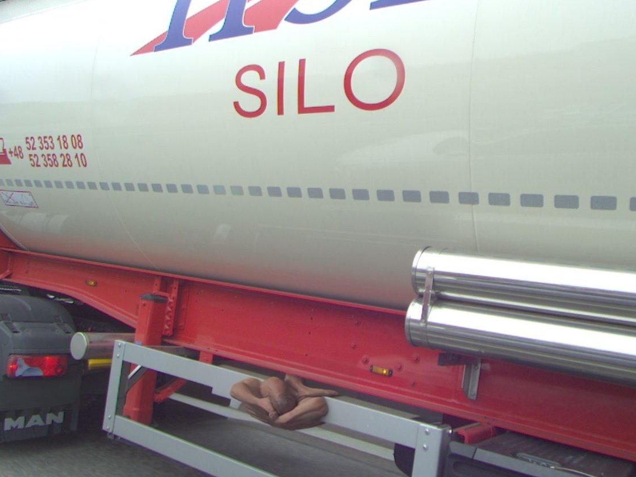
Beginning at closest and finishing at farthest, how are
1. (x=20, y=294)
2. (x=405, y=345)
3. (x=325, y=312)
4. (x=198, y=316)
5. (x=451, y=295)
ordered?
(x=451, y=295), (x=405, y=345), (x=325, y=312), (x=198, y=316), (x=20, y=294)

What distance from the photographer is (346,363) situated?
2.96 meters

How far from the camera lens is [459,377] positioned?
101 inches

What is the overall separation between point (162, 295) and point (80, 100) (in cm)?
126

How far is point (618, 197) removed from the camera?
185cm

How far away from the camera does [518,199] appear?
6.81ft

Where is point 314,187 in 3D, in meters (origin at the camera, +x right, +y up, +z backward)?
(-0.01, 0.23, -2.71)

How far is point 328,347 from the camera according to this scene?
304cm

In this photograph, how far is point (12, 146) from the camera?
428 cm

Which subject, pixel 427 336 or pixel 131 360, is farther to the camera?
pixel 131 360

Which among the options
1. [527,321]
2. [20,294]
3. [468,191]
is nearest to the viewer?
[468,191]

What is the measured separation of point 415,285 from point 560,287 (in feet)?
2.35

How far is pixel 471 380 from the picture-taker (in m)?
2.52

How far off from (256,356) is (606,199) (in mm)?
2063

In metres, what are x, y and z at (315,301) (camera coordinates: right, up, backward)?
(-0.01, -0.33, -3.05)

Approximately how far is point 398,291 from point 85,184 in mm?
2272

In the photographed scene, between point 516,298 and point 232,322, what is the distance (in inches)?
64.3

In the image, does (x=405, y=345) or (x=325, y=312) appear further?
(x=325, y=312)

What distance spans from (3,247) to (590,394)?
4880 millimetres

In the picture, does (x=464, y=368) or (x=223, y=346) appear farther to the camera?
(x=223, y=346)

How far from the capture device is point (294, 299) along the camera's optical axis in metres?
3.19

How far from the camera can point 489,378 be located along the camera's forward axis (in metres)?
2.46

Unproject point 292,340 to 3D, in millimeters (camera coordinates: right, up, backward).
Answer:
(-139, -560, -3210)
